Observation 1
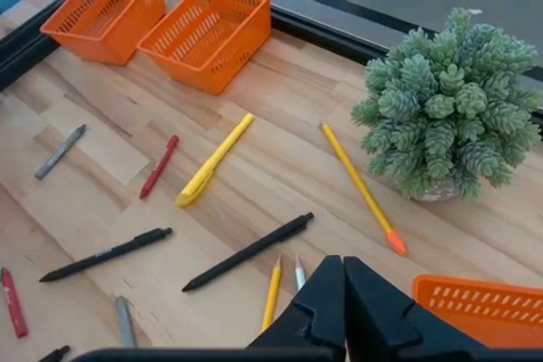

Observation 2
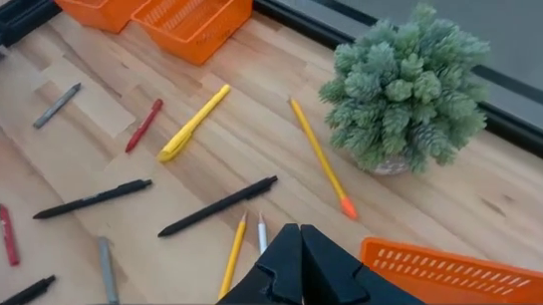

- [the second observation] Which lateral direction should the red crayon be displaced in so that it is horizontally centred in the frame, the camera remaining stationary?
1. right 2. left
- 1
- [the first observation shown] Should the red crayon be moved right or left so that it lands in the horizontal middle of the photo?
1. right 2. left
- 1
